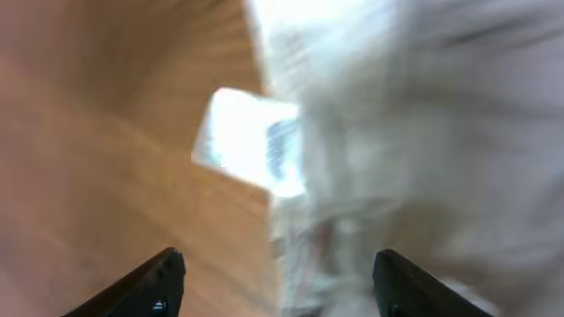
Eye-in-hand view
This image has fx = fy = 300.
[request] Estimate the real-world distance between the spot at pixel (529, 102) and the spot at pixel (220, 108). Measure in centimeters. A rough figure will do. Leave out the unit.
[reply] 18
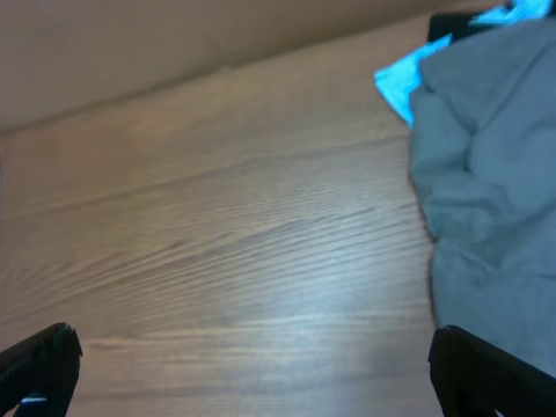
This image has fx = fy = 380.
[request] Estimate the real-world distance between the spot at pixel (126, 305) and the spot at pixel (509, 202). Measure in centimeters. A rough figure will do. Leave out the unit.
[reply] 49
